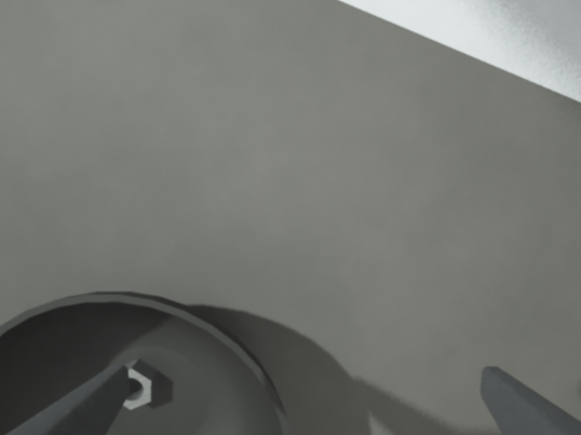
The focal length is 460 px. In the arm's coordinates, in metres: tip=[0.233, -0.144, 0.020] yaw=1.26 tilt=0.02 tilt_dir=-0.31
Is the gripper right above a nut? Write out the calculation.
Nut: at (146, 379)
Going straight down, the gripper lands at: (304, 277)
Gap right in the picture ~ -0.075 m
Gap up in the picture ~ -0.046 m
Picture right, in the arm's axes = (cos(yaw), sin(yaw)) = (cos(1.26), sin(1.26)) = (0.306, 0.952)
Picture up, in the arm's axes = (-sin(yaw), cos(yaw)) = (-0.952, 0.306)
Move = gap right * picture right + gap up * picture up = -0.075 * (0.306, 0.952) + (-0.046) * (-0.952, 0.306) = (0.021, -0.085) m
New position = tip + move = (0.233, -0.144) + (0.021, -0.085) = (0.254, -0.229) m
Distance to move = sqrt(0.021**2 + (-0.085)**2) = 0.088 m
Lined up (within 0.02 m)? 0.088 >= 0.02, so no
